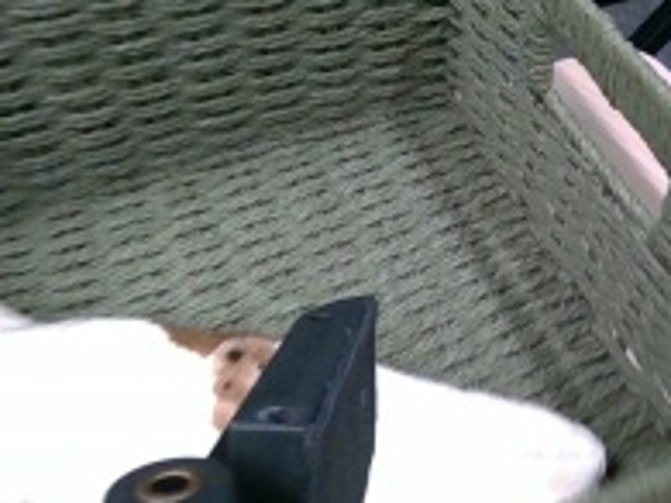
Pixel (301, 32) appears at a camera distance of thirty-four centimetres.
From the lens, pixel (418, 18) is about thirty-five centimetres away.
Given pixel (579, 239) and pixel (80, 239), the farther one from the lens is pixel (80, 239).
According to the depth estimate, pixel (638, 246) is twenty-four centimetres from the camera.
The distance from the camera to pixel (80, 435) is twenty-six centimetres.
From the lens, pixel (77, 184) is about thirty-six centimetres away.
